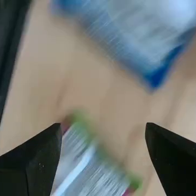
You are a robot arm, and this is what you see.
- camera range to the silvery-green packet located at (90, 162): 0.205 meters
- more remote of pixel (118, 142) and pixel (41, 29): pixel (118, 142)
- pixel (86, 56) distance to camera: 0.188 meters
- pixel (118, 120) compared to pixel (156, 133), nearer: pixel (156, 133)
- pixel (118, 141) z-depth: 0.209 meters
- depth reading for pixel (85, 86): 0.191 meters
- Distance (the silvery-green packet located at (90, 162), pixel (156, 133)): 0.132 meters
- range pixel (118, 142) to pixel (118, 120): 0.027 meters
